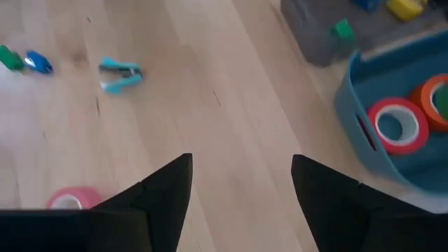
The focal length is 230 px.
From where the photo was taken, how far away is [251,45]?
1.042 feet

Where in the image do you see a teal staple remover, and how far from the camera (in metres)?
(120, 73), 0.317 metres

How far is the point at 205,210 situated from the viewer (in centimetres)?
27.7

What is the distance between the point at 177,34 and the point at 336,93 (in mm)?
234

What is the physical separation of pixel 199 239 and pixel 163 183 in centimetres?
22.9

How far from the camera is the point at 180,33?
0.336m

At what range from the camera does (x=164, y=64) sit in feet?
1.073

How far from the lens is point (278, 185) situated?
27.3 centimetres

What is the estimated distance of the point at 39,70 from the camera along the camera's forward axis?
0.340m

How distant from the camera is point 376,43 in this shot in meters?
0.293

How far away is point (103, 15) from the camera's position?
1.181 feet

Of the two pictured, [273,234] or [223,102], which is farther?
[223,102]

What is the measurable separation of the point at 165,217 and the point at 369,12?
1.198 feet

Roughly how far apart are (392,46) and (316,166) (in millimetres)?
296

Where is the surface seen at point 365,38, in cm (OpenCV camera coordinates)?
(18.8, -11.5, 29.7)

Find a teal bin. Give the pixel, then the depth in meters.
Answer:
(350, 105), 0.225 meters

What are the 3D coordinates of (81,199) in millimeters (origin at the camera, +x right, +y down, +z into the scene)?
(-172, 91, 275)

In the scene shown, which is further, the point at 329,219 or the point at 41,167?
the point at 41,167

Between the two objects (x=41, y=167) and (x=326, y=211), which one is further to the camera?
(x=41, y=167)
